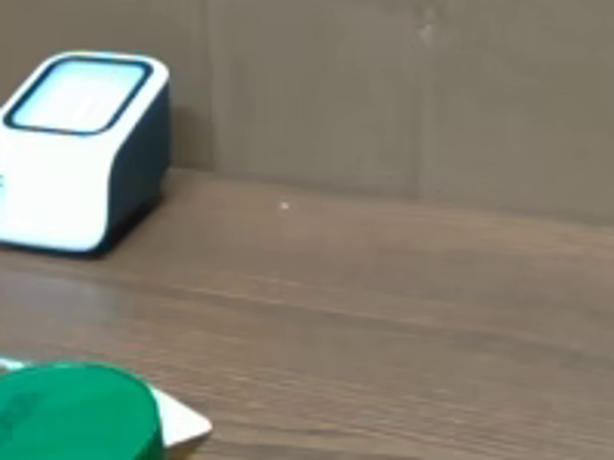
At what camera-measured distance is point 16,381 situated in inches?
12.47

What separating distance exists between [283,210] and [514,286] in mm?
169

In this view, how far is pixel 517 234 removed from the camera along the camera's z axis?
60.6 cm

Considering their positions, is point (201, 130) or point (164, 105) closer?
point (164, 105)

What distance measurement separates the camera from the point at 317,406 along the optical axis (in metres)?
0.45

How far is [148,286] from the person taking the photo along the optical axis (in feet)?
1.81

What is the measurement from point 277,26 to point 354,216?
13.4 cm

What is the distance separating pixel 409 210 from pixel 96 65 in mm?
218

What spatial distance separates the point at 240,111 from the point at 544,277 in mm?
245

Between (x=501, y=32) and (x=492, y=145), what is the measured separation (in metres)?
0.07

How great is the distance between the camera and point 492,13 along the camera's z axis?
59.4 centimetres

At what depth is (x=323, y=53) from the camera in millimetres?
644

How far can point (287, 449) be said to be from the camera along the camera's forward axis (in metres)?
0.42

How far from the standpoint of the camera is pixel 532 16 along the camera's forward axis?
0.59 metres

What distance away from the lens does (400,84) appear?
634mm

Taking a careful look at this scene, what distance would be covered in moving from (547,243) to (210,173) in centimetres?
24.4

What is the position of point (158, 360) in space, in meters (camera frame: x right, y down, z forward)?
(-0.071, 0.063, 0.484)

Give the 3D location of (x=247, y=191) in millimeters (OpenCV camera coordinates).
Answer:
(-39, -26, 672)

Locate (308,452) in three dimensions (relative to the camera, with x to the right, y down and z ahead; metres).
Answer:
(0.001, 0.093, 0.417)
